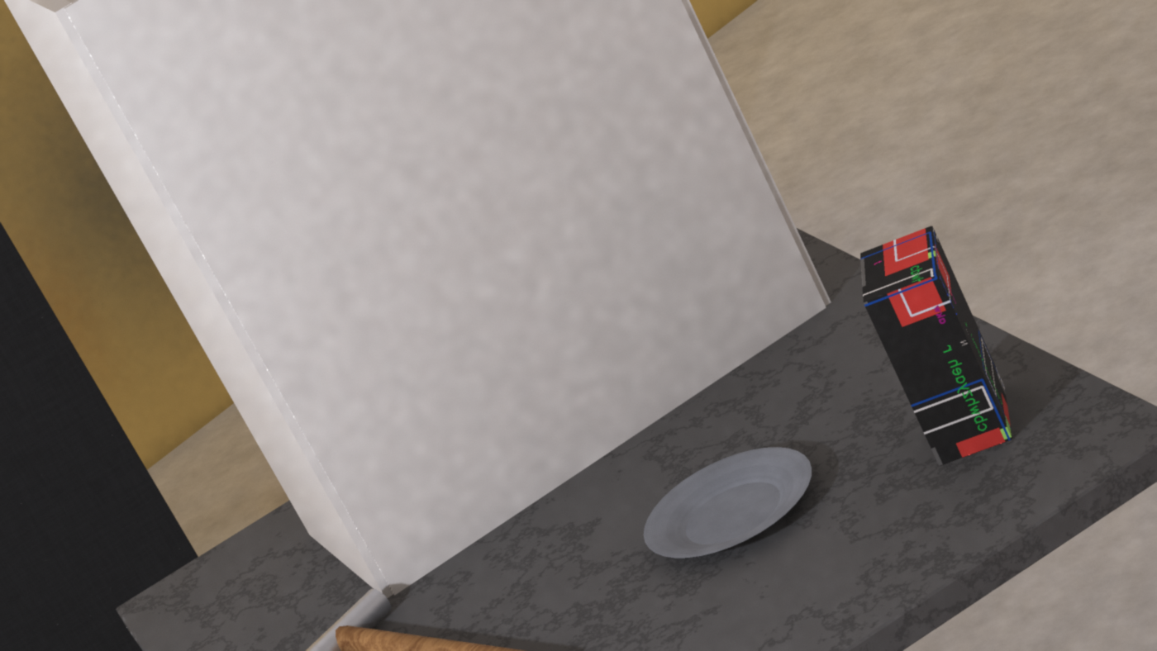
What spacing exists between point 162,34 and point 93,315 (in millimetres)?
2695

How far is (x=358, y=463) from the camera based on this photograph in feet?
8.99

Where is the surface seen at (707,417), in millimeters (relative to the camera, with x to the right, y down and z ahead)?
(119, 85, 2815)

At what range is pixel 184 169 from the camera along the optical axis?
2.62 meters

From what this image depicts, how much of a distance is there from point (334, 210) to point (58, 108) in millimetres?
2573

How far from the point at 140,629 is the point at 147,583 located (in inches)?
51.22

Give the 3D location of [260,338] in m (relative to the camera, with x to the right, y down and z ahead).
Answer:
(-0.278, 0.011, 2.677)

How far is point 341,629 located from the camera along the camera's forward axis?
271.3cm

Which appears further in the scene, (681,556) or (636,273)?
(636,273)

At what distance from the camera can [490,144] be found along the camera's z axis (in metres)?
2.73

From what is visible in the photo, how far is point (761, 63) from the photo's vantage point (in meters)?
5.70

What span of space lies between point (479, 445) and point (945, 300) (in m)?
0.51

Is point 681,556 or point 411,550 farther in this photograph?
point 411,550

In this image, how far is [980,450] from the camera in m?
2.54

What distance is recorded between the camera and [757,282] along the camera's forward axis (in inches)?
112.94

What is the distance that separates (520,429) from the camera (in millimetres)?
2800

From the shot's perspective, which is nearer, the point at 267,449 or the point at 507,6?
the point at 507,6
